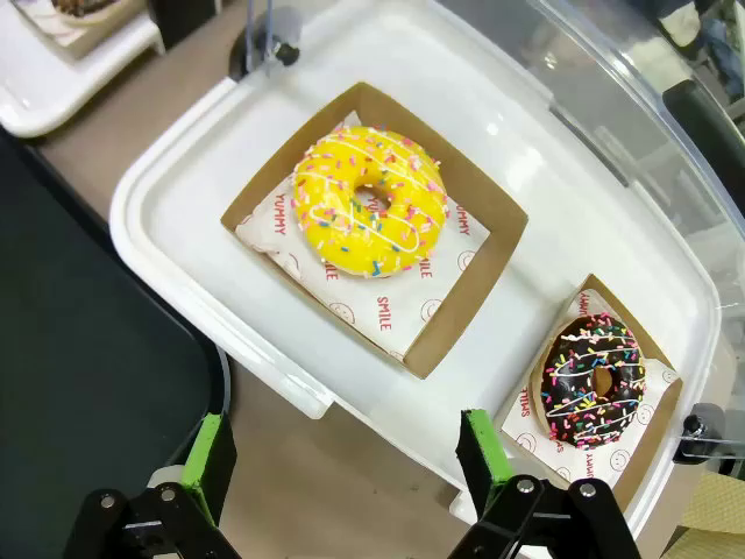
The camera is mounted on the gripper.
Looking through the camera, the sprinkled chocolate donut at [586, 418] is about 23.9 centimeters away.
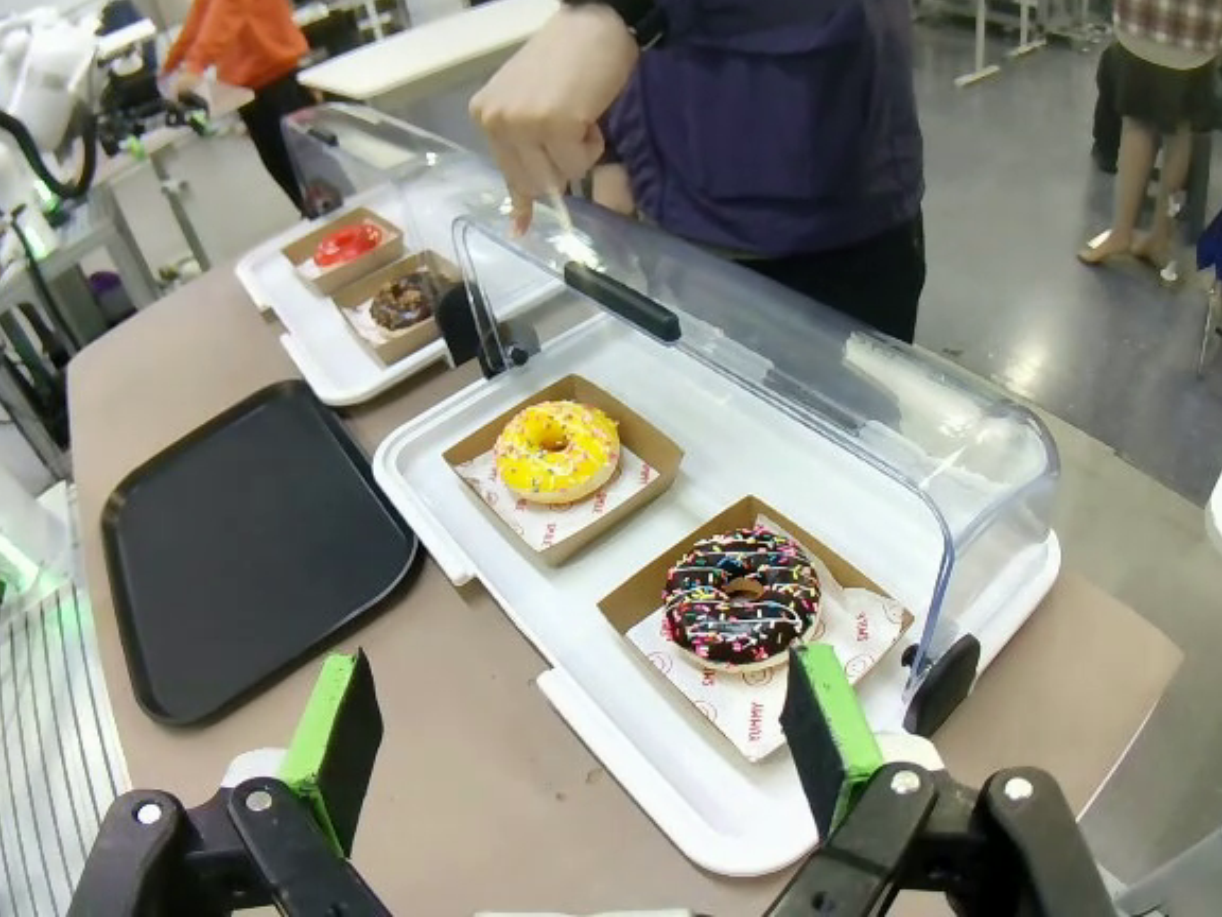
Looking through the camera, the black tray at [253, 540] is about 58.8 centimeters away.
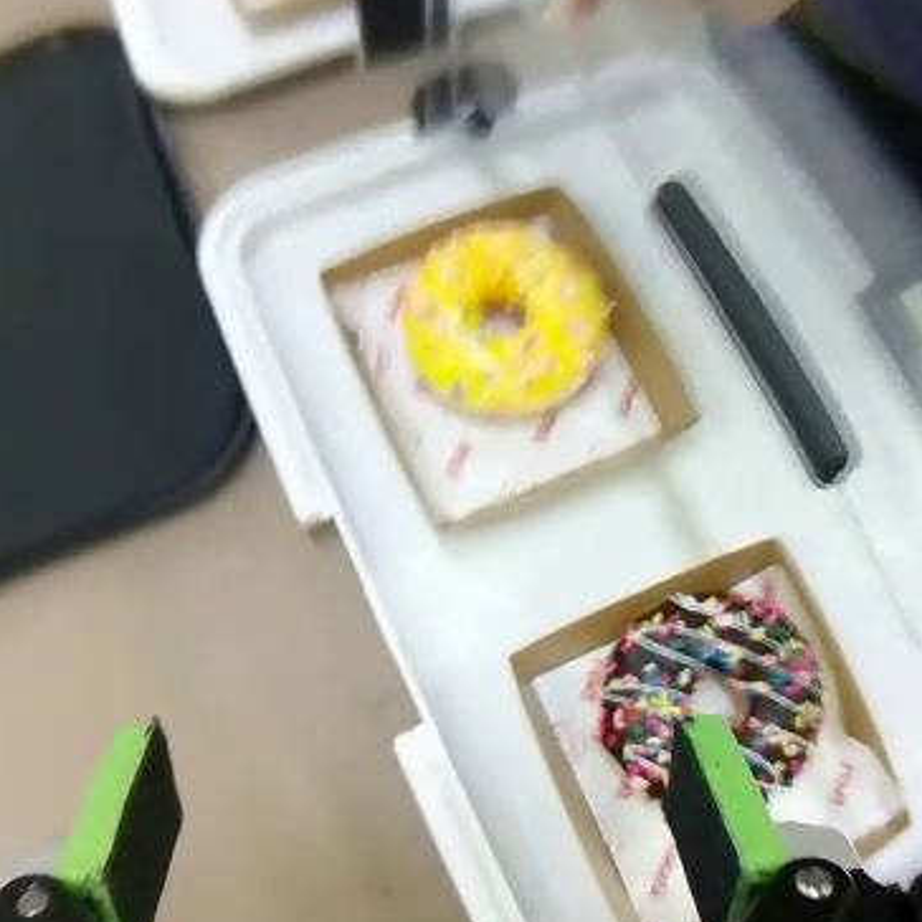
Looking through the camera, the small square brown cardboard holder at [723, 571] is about 37.6 centimeters away.
